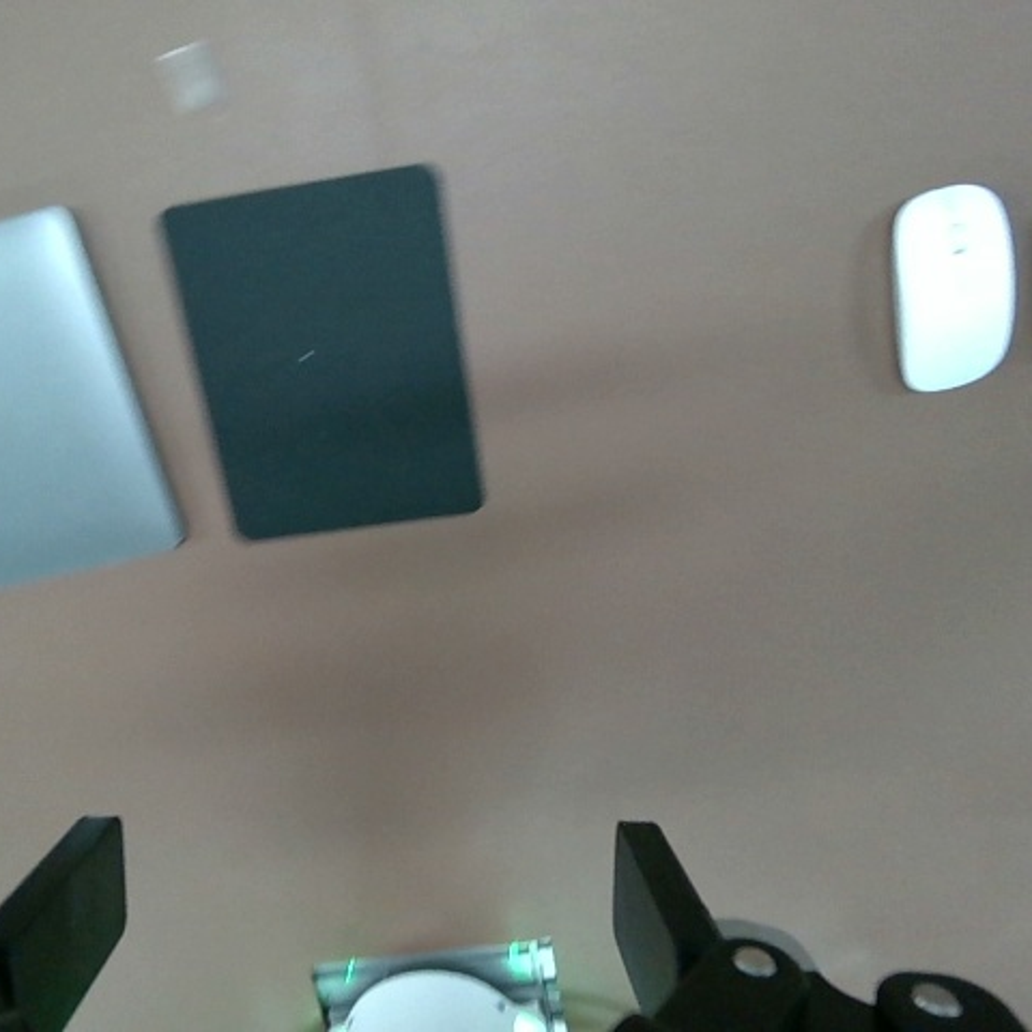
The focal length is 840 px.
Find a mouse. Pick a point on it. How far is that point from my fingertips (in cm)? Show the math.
Where the fingertips would meet: pixel (371, 840), depth ≈ 16.4 cm
Mouse: pixel (955, 237), depth ≈ 45.0 cm
Ahead = object depth - fingertip depth = 45.0 - 16.4 = 28.6 cm
Right of the fingertips ≈ 30.0 cm
Down from the fingertips ≈ -21.9 cm
Total distance = sqrt(ahead^2 + right^2 + down^2) = sqrt(28.6^2 + 30.0^2 + (-21.9)^2) = 46.9 cm
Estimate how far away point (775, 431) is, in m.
0.504
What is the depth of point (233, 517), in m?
0.533
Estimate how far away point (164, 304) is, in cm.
48.6
